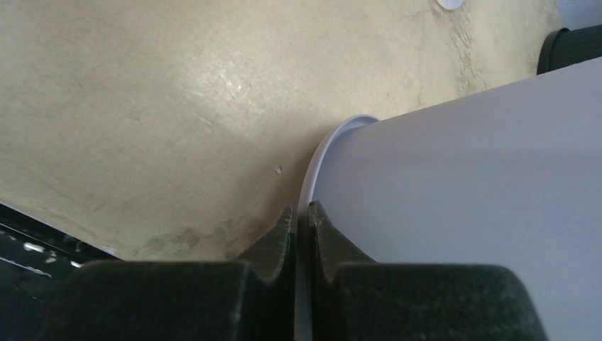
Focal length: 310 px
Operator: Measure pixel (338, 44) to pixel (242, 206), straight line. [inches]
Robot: Just about 6 in.
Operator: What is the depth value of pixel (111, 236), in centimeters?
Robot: Around 16 cm.
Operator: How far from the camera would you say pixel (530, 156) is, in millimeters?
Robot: The depth is 115 mm.
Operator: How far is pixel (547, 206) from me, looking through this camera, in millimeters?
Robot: About 106 mm from the camera.
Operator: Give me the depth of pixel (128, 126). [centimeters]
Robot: Close to 16 cm.
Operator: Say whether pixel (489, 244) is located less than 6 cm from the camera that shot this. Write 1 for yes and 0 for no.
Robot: 0
